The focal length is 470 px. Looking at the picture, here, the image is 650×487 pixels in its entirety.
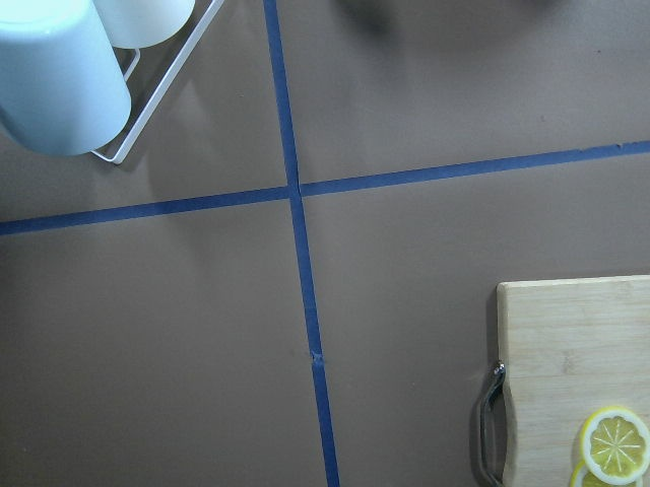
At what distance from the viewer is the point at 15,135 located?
0.861ft

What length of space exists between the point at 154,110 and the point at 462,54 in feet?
0.812

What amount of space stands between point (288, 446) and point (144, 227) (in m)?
0.209

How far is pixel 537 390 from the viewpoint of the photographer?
37.0 centimetres

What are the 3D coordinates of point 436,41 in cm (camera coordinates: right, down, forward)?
(8.8, -16.4, 37.6)

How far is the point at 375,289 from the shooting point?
0.379 meters

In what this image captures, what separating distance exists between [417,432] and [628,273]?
8.51 inches

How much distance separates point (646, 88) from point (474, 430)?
312 millimetres

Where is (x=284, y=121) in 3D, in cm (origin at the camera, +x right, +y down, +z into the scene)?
(-3.2, -9.9, 37.4)

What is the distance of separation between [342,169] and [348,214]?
3.6 cm

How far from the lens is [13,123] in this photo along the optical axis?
25.3cm

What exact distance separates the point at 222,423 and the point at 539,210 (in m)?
0.307

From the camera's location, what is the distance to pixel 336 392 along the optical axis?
380 millimetres

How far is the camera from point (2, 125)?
0.259 metres

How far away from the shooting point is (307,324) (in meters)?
0.378

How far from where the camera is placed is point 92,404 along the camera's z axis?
14.70 inches

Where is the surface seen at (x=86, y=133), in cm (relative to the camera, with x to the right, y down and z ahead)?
(-13.7, -6.5, 27.0)

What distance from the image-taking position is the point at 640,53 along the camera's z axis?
38.2 centimetres
